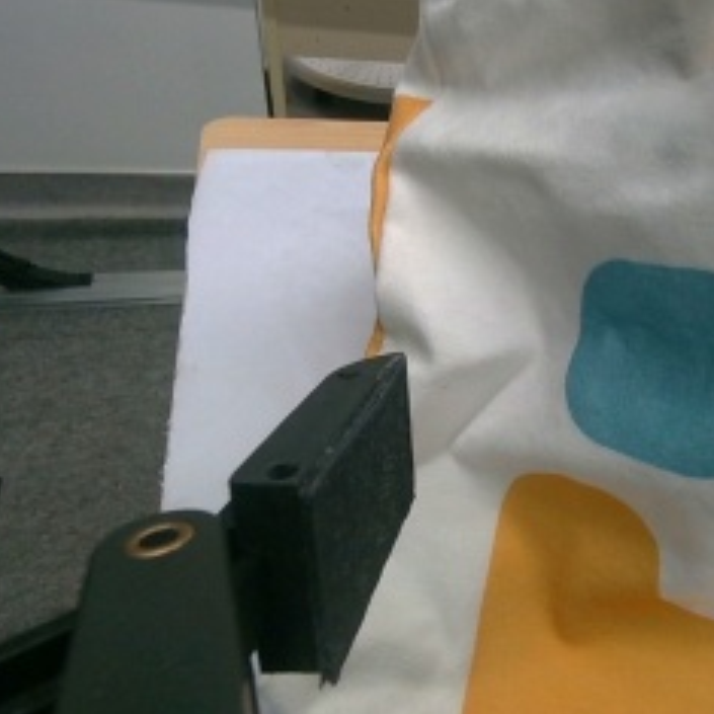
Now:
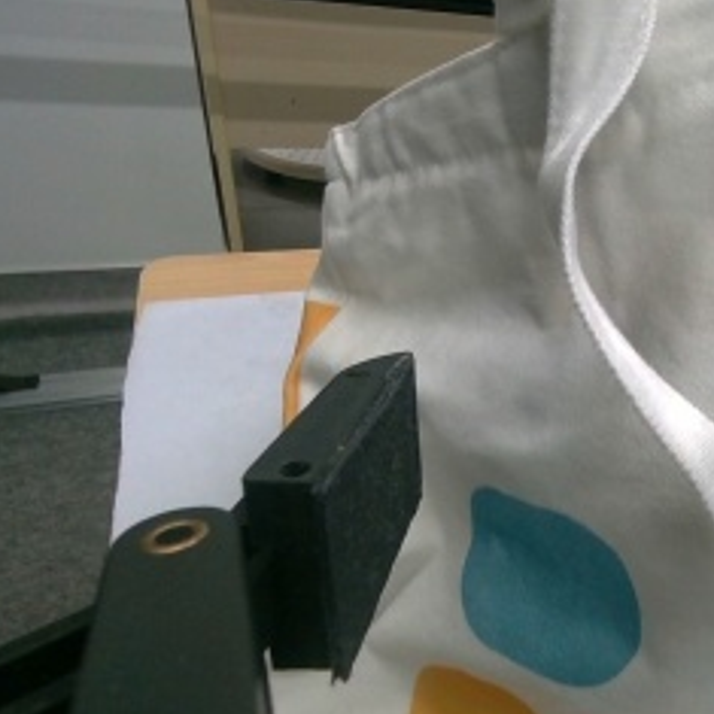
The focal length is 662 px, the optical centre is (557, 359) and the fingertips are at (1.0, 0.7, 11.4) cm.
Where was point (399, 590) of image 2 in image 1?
[490, 398]
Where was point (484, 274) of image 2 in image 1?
[617, 24]
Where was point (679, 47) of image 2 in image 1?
out of view
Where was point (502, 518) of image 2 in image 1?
[625, 297]
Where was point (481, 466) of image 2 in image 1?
[609, 229]
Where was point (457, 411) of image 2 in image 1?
[583, 169]
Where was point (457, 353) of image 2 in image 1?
[581, 115]
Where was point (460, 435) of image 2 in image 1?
[584, 197]
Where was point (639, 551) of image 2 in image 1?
out of view
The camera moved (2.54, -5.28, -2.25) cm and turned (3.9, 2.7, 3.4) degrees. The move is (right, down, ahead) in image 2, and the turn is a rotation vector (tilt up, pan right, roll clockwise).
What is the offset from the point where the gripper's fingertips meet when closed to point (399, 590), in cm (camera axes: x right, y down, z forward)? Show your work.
In image 1: (490, 398)
Lens distortion: small
With the camera's turn undone = (490, 398) rotated by (-3.9, -2.7, -3.4) degrees = (462, 449)
Shift in y = 449 - 590 = -141 px
Pixels from centre = 449 - 359 = 90 px
Depth = (focal length · move down - pixels from centre · move ahead) / shift = (662 · (-5.28) - 90 · (-2.25)) / (-141) = (-3495.36 - (-202.5)) / (-141) = -3292.86 / (-141) = 23.4 cm
Right of the camera = (x - centre x) · depth / focal length = (399 - 557) · 23.4 / 662 = -5.6 cm
Down from the camera = (y - centre y) · depth / focal length = (590 - 359) · 23.4 / 662 = 8.2 cm
From the fingertips = (right, down, depth) - fingertips = (-5.6, 8.2, 23.4) - (1.0, 0.7, 11.4) = (-6.6, 7.5, 12.0) cm
Would the fingertips close on that exact spot? no
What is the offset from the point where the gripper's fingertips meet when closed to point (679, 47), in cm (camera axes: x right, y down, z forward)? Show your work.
In image 1: out of view, so can't triangulate
Depth ≈ 14.4 cm
Right of the camera = (x - centre x) · depth / focal length = (679 - 557) · 14.4 / 662 = 2.7 cm
Down from the camera = (y - centre y) · depth / focal length = (47 - 359) · 14.4 / 662 = -6.8 cm
From the fingertips = (right, down, depth) - fingertips = (2.7, -6.8, 14.4) - (1.0, 0.7, 11.4) = (1.7, -7.5, 3.0) cm
Would the fingertips close on that exact spot? no
